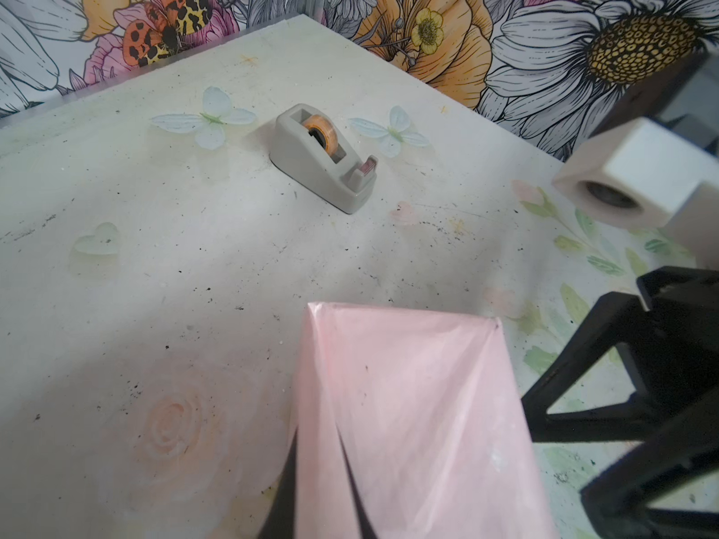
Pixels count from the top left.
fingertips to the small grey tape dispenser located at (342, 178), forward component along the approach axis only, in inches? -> About 10 in, forward only.
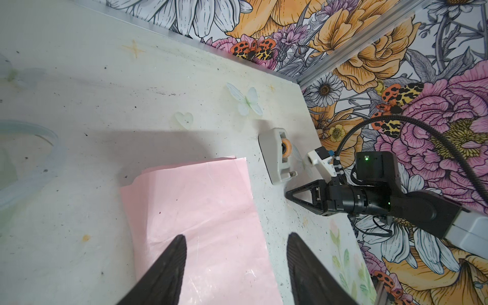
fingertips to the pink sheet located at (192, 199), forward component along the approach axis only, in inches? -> About 3 in, forward only.
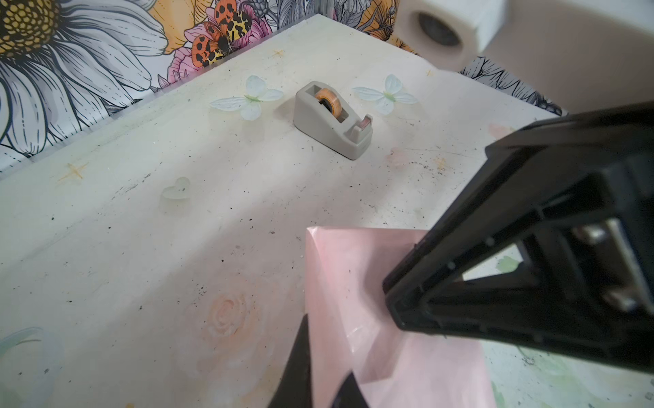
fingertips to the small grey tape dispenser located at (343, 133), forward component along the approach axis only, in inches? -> About 10 in, forward only.
